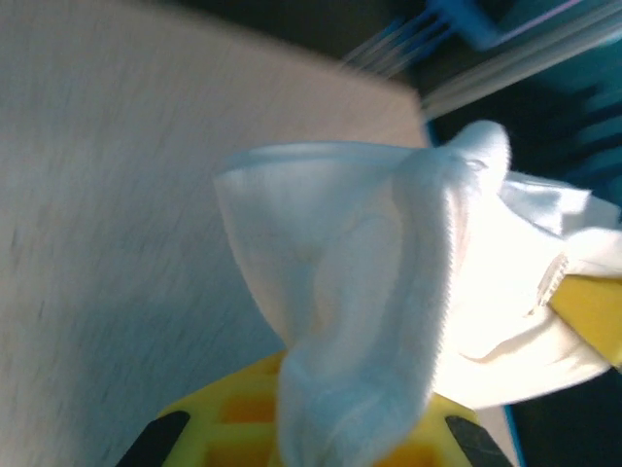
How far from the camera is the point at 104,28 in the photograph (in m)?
0.265

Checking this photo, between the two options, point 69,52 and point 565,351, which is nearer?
point 565,351

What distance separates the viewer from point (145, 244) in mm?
251

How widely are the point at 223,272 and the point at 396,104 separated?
0.450m

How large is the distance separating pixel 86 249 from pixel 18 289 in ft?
0.130

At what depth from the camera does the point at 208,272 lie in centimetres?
28.2

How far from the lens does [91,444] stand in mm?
203

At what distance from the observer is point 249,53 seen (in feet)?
1.227

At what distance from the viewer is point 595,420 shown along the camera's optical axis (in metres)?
0.609

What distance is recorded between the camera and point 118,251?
23.8 centimetres

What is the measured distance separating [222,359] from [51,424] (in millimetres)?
107

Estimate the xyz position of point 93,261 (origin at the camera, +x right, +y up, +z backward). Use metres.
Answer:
(-0.130, -0.017, -0.225)

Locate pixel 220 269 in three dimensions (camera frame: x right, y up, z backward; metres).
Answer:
(-0.070, -0.028, -0.291)

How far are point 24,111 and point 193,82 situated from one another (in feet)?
0.430

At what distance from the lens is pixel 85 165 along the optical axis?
9.23 inches

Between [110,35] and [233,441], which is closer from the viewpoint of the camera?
[233,441]

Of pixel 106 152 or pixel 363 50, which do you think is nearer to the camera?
pixel 106 152
